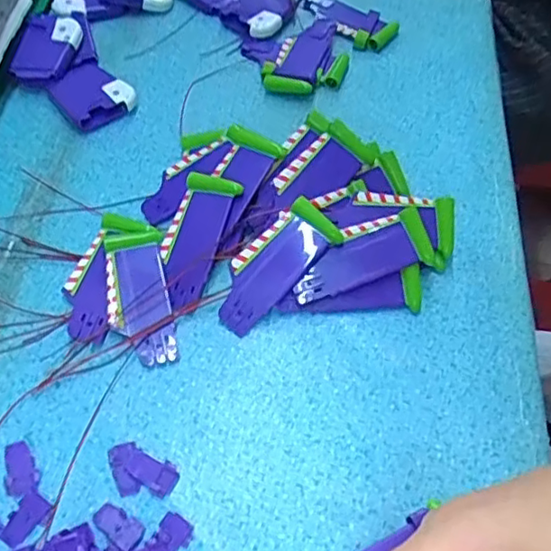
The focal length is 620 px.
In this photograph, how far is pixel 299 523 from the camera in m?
0.322

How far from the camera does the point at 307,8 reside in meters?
0.562

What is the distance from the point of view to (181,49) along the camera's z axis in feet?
1.710

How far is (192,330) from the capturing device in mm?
379

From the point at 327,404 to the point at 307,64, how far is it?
0.273 m

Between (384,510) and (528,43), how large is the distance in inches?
22.58

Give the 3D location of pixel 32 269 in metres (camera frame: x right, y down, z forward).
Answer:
(-0.156, -0.004, 0.400)

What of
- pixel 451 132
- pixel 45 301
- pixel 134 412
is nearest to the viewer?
pixel 134 412

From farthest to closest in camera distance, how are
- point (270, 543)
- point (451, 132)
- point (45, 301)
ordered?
point (451, 132)
point (45, 301)
point (270, 543)

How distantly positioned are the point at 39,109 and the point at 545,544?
443 millimetres

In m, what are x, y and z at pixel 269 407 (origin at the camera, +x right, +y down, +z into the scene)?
(-0.004, 0.075, 0.355)

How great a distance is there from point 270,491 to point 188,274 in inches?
5.45

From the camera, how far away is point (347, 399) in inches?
14.13

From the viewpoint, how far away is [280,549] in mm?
314

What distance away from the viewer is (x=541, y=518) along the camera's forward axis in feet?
0.698

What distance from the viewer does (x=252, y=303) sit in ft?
1.247

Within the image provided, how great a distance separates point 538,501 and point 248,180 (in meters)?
0.256

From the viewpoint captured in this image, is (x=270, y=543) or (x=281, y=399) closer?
(x=270, y=543)

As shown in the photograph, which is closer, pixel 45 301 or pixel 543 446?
pixel 543 446

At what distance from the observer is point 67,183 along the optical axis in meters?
0.440

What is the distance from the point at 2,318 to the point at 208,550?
0.187m

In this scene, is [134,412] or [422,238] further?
[422,238]

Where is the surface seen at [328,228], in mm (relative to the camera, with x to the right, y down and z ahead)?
(33, -29, 382)
